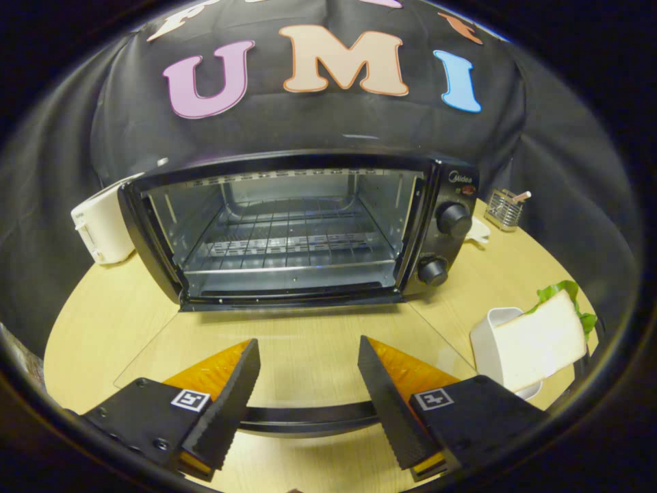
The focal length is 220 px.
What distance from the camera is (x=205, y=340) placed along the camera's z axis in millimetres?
210

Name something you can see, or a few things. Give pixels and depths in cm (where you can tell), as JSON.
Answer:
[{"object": "black toaster oven", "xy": [298, 226]}, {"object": "glass door", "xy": [174, 335]}, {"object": "white toaster", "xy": [102, 226]}, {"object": "white dish", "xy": [489, 335], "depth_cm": 17.4}, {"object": "small wire holder", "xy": [503, 209]}]

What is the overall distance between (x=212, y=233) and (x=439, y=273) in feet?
0.997

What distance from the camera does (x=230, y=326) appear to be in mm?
232

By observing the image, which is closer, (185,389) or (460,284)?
(185,389)

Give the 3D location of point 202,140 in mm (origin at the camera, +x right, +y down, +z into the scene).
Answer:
(-367, -369, 522)

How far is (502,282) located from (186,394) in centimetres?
42.2

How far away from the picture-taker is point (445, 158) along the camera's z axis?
170 millimetres

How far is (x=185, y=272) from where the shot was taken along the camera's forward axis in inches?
8.47

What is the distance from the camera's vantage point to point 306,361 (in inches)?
7.78

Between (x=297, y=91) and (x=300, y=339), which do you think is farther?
(x=297, y=91)

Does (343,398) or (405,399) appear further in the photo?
(343,398)

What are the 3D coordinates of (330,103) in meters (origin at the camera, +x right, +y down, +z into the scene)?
(0.013, -0.446, 0.492)

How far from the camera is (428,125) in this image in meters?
0.541

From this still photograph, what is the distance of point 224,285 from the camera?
0.243 meters

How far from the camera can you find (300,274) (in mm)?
262

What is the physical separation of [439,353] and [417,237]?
14.7 centimetres

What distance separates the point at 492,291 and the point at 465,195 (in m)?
0.210
